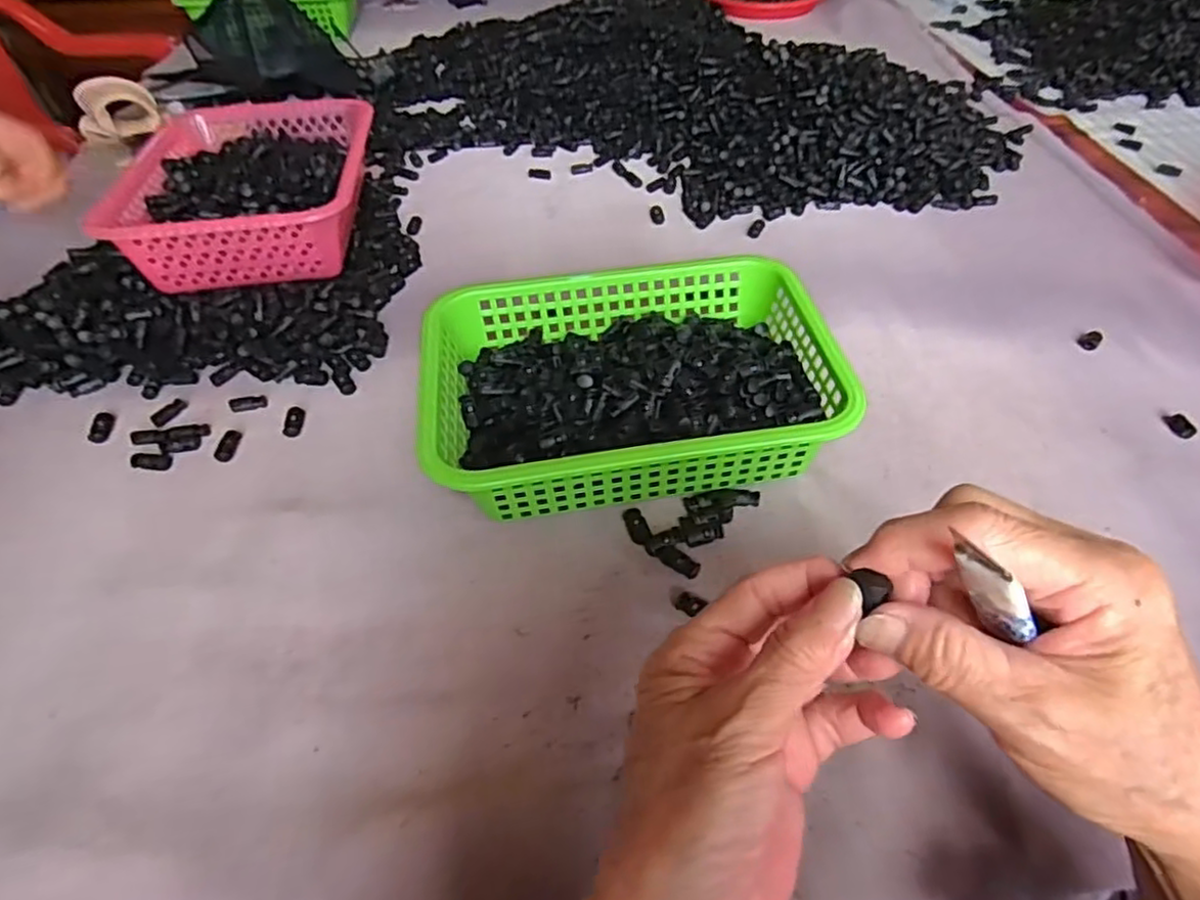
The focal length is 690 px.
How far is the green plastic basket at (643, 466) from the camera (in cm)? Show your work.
Endpoints: (414, 444), (864, 387)
Actual size ≈ 34.8 cm
Size in the image = √((864 − 414)² + (444 − 387)²) = 454 px
Depth = focal length × actual size / size in the image = 690 × 34.8 / 454 = 52.9 cm
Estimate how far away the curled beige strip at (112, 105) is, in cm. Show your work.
Endpoints: (79, 109), (160, 109)
Actual size ≈ 10.8 cm
Size in the image = 160 − 79 = 81 px
Depth = focal length × actual size / size in the image = 690 × 10.8 / 81 = 92.0 cm
